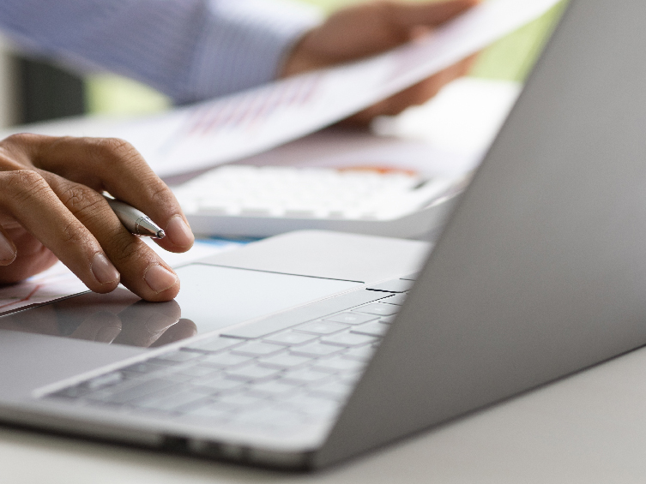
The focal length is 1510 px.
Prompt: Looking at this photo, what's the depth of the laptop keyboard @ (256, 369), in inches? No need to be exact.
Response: 19 in

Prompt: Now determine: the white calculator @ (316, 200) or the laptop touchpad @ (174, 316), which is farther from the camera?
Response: the white calculator

